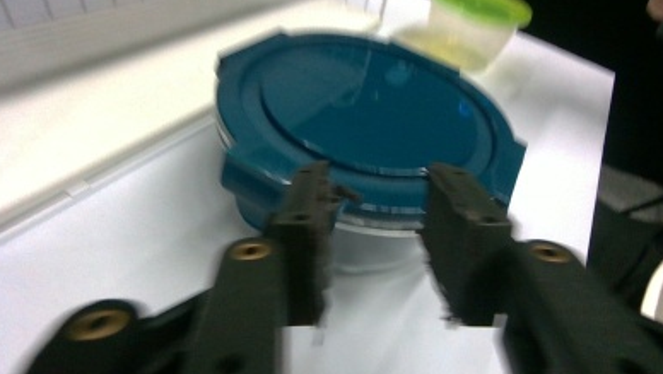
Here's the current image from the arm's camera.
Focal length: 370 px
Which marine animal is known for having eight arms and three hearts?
The octopus
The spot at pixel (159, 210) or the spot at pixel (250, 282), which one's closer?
The spot at pixel (250, 282)
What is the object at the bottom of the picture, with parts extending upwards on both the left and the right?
A dark gripper with two fingers
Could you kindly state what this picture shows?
The picture shows a robotic gripper positioned in front of a lidded container on a white surface.
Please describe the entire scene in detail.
A dark gripper with two fingers reaches in from the bottom of the picture towards a round container with a dark blue lid, which rests on a white surface. Another container with a bright green lid is partly visible near the top, and a pale ledge runs along the left side. The area on the right is dark, and much of the image is slightly blurred.
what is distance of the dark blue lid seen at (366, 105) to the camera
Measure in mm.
182 mm
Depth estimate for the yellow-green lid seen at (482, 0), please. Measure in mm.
382 mm
